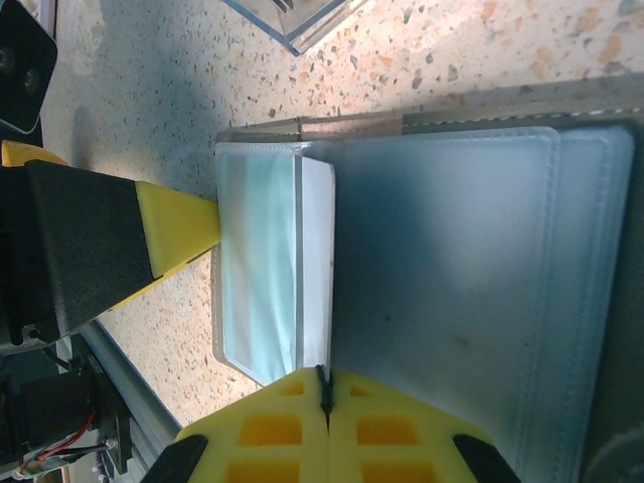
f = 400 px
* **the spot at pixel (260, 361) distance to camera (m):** 0.155
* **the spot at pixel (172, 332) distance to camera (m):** 0.246
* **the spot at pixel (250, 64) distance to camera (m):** 0.152
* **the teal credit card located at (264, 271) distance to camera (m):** 0.144
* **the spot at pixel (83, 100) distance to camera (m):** 0.355
